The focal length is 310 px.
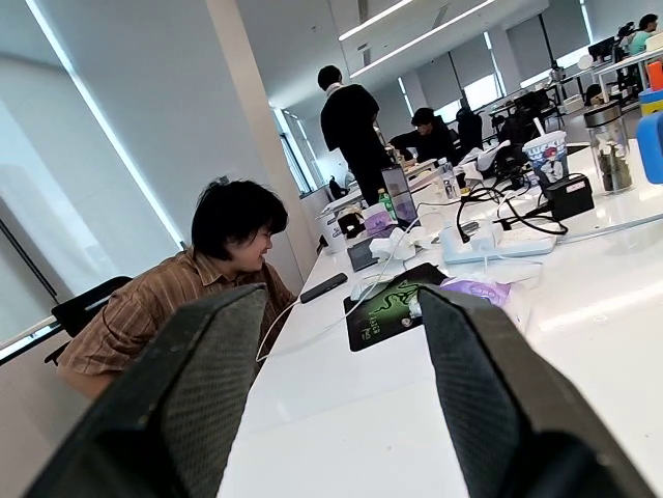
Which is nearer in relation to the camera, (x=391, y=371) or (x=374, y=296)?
(x=391, y=371)

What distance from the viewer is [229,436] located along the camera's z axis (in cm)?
7.5

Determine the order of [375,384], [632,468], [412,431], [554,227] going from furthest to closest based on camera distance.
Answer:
[554,227] → [375,384] → [412,431] → [632,468]

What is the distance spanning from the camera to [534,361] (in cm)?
5.8

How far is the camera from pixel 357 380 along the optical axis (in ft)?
1.59

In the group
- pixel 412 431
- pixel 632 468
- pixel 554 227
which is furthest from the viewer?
pixel 554 227

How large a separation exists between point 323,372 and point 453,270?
36.6 cm

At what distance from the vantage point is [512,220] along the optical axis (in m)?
0.75

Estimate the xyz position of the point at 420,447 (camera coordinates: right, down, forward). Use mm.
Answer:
(87, 186, 332)

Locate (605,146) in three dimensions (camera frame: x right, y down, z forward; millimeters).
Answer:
(567, -264, 662)

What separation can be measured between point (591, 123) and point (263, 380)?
857 millimetres

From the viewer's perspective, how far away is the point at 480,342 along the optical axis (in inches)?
2.46

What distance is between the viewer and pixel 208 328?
67 millimetres

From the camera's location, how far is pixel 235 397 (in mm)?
78

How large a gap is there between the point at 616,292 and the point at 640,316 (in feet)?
0.20

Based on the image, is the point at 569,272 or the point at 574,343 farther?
the point at 569,272

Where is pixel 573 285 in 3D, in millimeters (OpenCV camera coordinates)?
(352, 22, 470)

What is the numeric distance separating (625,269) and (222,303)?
1.897 feet

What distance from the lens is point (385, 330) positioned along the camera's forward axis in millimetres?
587

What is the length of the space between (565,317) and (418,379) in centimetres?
20.9

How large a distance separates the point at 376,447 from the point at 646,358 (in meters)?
0.29

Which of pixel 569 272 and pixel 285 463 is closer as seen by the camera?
pixel 285 463

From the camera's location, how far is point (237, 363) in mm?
79
